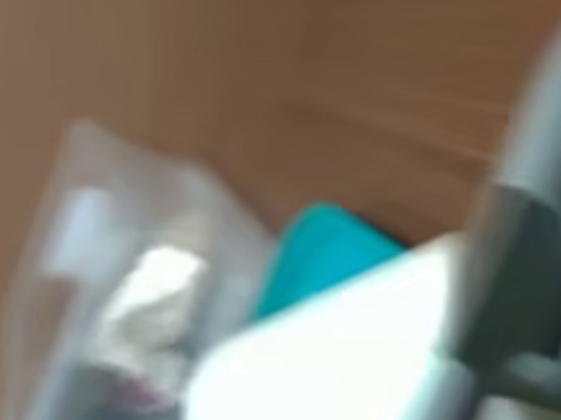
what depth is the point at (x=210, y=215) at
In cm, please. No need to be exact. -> 59 cm
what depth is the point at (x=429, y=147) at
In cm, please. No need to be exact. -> 37 cm
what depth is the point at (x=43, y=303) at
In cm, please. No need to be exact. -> 75 cm
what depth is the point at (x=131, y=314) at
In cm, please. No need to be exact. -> 57 cm
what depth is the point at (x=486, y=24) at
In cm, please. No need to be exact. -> 36 cm
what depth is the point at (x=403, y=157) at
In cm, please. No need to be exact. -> 38 cm
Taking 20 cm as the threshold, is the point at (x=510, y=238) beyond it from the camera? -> no
